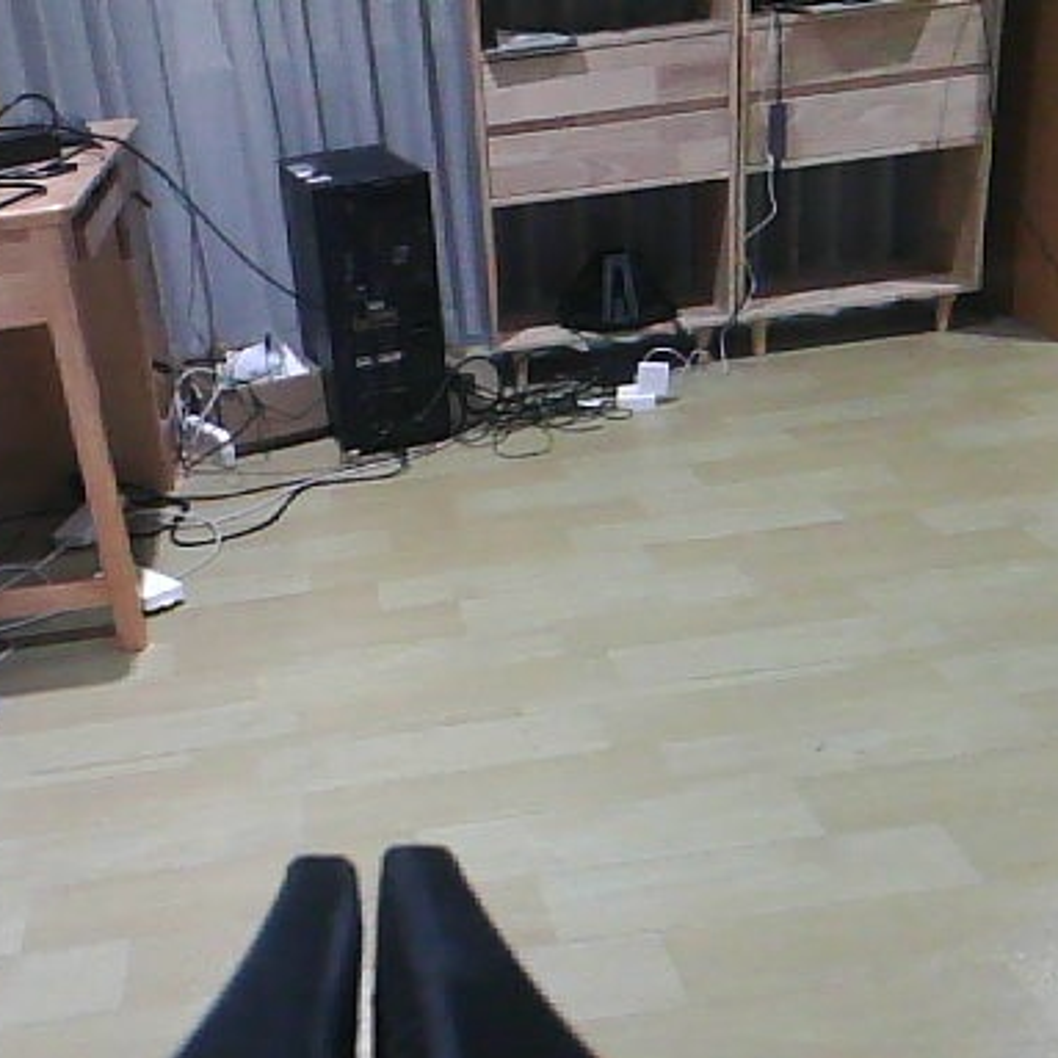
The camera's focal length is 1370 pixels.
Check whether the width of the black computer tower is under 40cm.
yep
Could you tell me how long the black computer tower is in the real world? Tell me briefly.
It's 66cm long.
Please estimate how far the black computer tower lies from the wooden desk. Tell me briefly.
I get 103cm.
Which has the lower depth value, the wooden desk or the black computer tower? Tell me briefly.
The wooden desk is closer to the camera.
